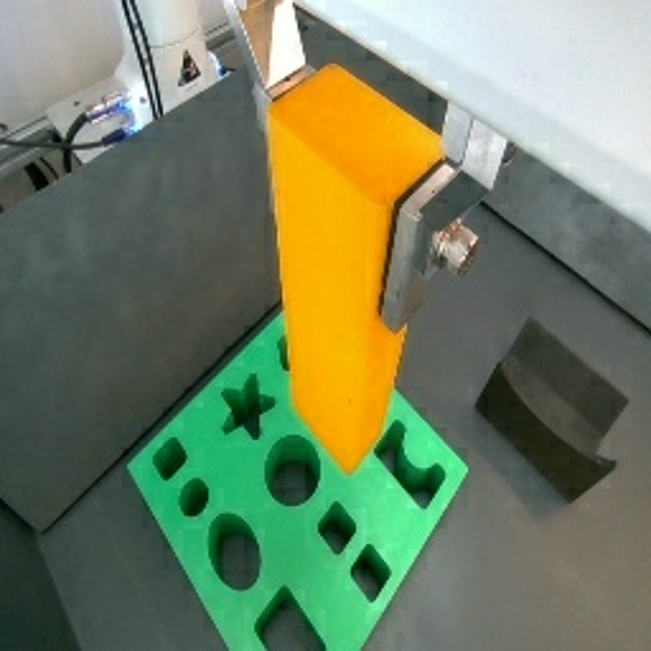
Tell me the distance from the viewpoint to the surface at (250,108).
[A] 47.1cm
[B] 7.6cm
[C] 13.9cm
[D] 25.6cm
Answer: [A]
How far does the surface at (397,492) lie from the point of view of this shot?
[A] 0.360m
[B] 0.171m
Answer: [A]
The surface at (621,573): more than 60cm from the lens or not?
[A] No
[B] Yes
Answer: [A]
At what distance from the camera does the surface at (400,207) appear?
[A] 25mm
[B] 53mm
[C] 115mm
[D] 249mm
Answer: [C]
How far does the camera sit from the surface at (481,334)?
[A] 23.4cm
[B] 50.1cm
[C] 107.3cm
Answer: [B]
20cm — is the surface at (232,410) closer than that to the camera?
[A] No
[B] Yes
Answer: [A]
